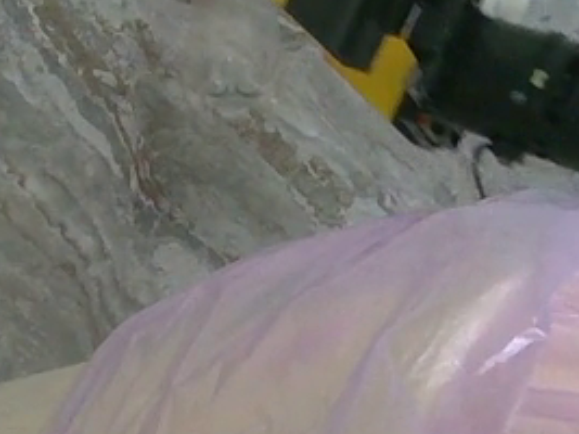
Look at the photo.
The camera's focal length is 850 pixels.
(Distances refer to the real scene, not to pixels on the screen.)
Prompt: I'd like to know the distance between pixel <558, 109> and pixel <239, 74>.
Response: 23.1cm

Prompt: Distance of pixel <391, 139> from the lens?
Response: 67.3cm

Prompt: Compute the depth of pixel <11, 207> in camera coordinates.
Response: 41.5cm

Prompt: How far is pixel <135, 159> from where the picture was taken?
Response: 48.1cm

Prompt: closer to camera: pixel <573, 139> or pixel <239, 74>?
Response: pixel <573, 139>

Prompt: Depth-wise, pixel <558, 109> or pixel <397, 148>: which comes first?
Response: pixel <558, 109>

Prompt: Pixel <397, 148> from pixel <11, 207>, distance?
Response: 34.7cm

